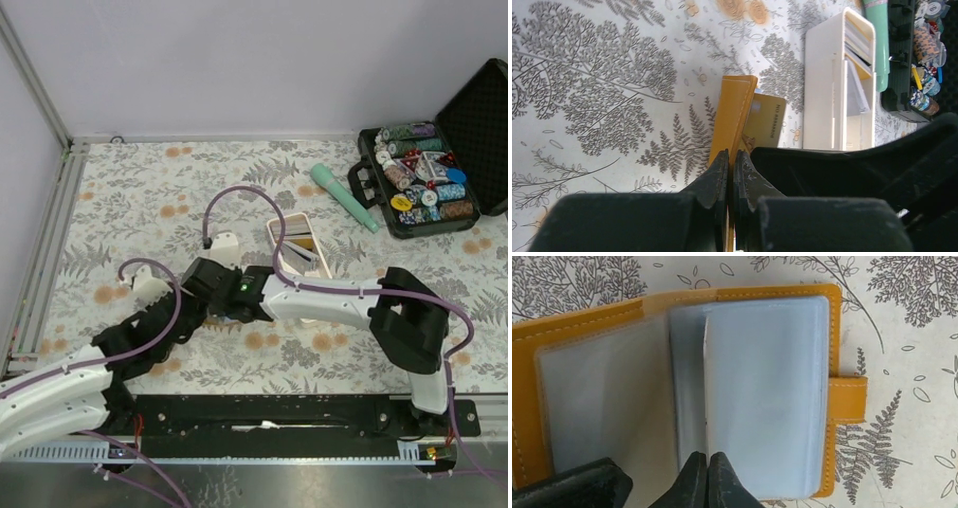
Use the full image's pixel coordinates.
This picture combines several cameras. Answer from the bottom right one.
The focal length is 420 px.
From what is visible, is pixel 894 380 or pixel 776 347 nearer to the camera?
pixel 776 347

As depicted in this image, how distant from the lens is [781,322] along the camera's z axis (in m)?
0.173

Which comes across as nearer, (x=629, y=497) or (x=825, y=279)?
(x=629, y=497)

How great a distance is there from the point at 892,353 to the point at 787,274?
63 millimetres

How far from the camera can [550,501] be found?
0.374 ft

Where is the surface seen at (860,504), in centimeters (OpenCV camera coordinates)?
(6.4, 6.3, 21.3)

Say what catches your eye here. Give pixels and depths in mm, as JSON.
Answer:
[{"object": "pale-blue pocket", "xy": [771, 396], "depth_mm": 177}]

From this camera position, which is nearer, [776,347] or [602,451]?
[602,451]

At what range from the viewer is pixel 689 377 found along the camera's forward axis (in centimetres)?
17.0

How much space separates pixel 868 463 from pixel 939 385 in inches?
1.96

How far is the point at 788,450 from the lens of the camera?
18.4 cm

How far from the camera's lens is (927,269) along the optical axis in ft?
0.658

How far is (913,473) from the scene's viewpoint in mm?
210

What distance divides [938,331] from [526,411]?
180 millimetres

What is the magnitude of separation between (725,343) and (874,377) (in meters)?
0.080

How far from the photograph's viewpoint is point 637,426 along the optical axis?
153 mm

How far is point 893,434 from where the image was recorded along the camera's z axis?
20.9cm

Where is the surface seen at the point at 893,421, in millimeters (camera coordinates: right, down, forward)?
(77, 20, 208)
